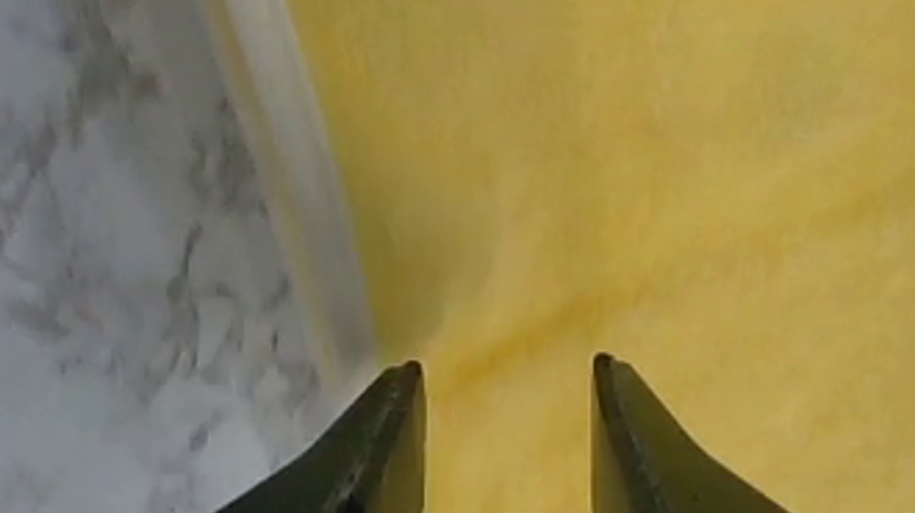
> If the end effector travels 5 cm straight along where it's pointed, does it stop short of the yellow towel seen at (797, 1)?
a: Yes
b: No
a: Yes
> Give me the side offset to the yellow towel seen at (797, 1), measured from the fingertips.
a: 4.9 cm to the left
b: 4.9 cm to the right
b: 4.9 cm to the right
